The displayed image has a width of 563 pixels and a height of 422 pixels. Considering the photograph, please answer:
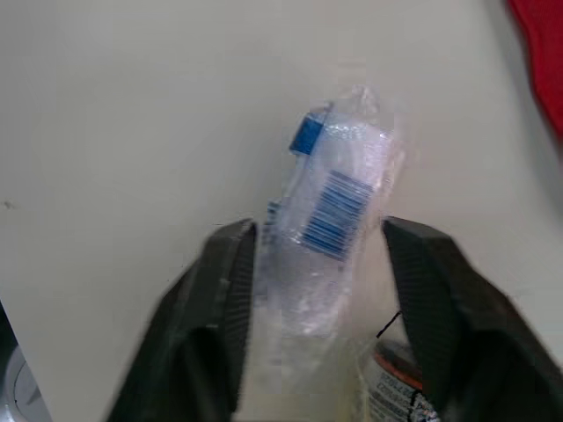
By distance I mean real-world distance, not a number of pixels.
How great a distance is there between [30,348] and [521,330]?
0.454 feet

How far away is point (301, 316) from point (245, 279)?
1.05 inches

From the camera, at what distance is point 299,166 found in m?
0.10

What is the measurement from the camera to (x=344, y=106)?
113mm

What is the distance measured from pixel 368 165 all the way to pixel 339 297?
0.04 meters

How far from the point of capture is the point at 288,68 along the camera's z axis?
0.11 meters

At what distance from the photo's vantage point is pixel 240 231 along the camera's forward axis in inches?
3.60

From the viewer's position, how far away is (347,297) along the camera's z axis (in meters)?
0.11

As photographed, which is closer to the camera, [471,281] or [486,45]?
[471,281]

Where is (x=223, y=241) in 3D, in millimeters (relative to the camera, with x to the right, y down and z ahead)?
(-15, 7, 82)

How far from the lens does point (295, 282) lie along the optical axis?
0.331 ft

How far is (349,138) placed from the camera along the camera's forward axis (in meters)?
0.10

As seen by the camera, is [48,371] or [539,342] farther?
[48,371]

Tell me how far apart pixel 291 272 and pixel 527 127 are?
0.302ft

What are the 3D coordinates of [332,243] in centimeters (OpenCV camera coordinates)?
(1.3, 0.9, 9.5)

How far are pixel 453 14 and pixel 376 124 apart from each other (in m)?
0.05

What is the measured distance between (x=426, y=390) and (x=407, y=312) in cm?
1.9

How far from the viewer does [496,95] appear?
11.4 centimetres

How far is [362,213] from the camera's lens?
0.308 feet

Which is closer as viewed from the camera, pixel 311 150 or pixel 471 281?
pixel 471 281

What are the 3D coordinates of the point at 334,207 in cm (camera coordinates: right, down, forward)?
(1.4, -0.1, 9.4)
